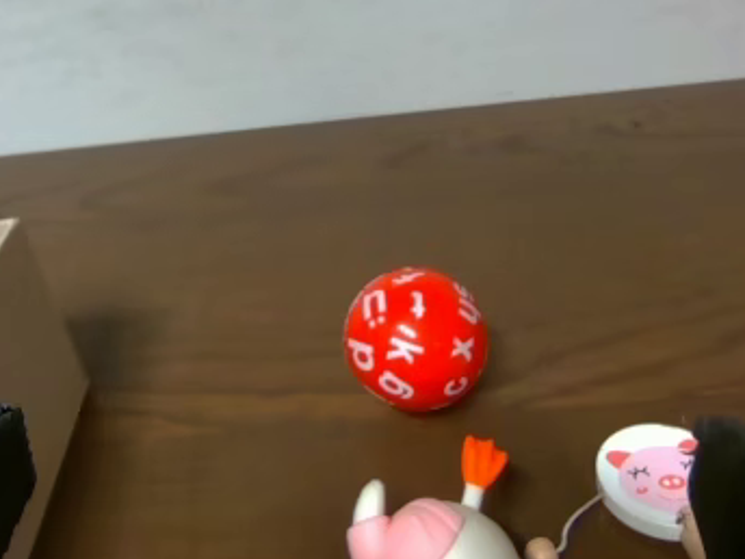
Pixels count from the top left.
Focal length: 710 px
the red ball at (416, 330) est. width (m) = 0.06
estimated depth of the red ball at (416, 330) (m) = 0.28
